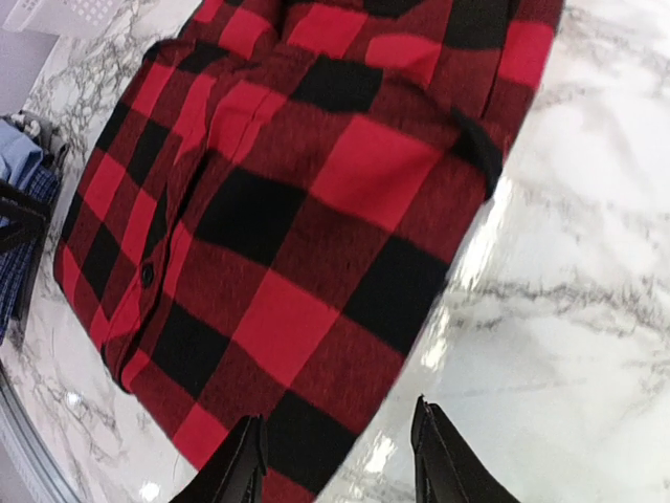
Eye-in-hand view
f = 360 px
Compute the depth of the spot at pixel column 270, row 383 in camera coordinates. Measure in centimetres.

15.2 centimetres

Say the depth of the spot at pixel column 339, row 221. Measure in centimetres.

14.9 centimetres

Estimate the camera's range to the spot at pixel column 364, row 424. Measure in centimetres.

13.7 centimetres

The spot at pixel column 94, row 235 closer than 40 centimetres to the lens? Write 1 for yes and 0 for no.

1

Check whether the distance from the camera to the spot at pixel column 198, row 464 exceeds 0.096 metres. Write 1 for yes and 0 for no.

1

